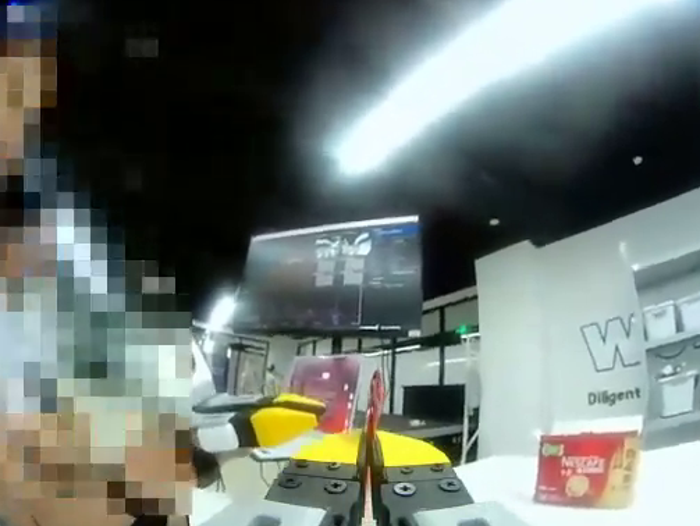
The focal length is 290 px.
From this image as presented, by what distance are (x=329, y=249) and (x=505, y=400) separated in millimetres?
2424

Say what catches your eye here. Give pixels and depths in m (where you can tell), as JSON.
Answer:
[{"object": "red coffee box", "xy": [589, 469], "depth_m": 0.322}, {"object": "large screen", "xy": [336, 274], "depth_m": 0.861}, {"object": "coffee pouch", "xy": [376, 415]}]

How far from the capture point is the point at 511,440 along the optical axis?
2039mm

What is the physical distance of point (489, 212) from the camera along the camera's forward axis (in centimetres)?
253.9

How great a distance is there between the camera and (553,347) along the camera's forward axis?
89.06 inches

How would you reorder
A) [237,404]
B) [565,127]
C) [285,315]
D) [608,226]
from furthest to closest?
1. [608,226]
2. [565,127]
3. [285,315]
4. [237,404]

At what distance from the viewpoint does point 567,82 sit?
1.284m

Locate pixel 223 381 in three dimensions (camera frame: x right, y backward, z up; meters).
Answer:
(-2.457, -4.934, -2.199)

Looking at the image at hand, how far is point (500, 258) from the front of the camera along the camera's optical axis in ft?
9.510

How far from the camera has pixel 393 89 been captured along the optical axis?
1.670 m

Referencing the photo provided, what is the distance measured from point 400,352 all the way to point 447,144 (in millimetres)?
3544

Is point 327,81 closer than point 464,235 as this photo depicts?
Yes

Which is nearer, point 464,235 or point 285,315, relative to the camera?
point 285,315

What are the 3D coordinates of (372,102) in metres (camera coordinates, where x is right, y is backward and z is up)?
(0.132, -1.781, 1.093)

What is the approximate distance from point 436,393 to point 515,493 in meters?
2.793

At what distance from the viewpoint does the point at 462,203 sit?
99.11 inches

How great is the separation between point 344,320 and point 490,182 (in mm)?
2057

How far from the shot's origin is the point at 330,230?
3.051 feet
